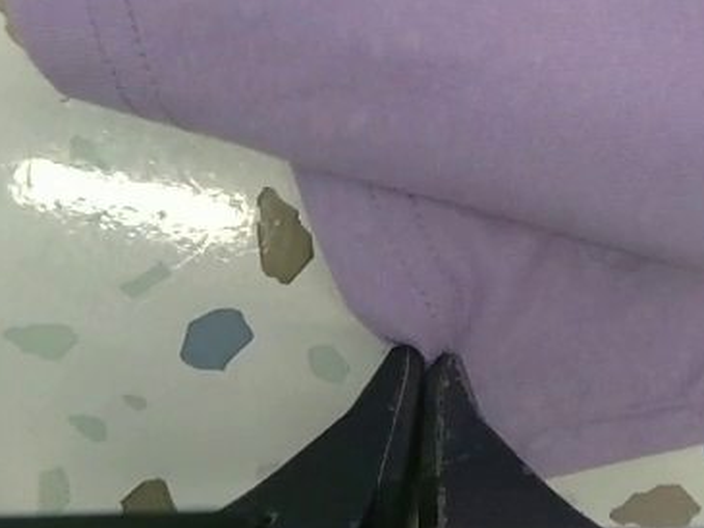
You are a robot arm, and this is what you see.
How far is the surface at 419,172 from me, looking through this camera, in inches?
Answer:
5.5
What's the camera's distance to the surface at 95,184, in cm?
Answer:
15.5
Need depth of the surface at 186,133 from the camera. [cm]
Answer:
15.1
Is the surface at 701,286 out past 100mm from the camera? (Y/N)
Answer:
Y
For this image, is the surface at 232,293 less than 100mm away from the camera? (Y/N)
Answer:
N
